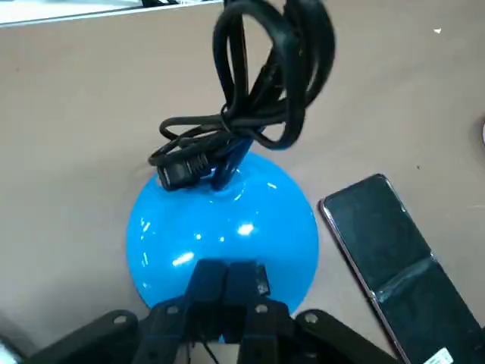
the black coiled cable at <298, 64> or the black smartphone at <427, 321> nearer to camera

The nearer one is the black coiled cable.

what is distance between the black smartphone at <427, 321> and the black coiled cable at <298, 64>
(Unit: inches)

Best guess: 9.6 inches.

